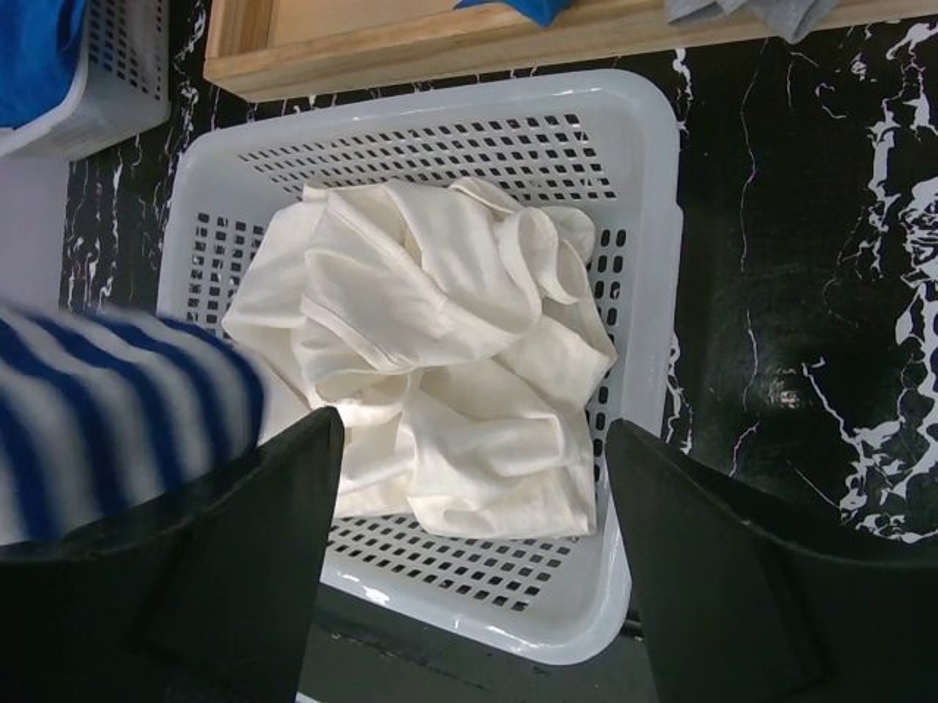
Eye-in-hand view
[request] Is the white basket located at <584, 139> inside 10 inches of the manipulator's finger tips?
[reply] Yes.
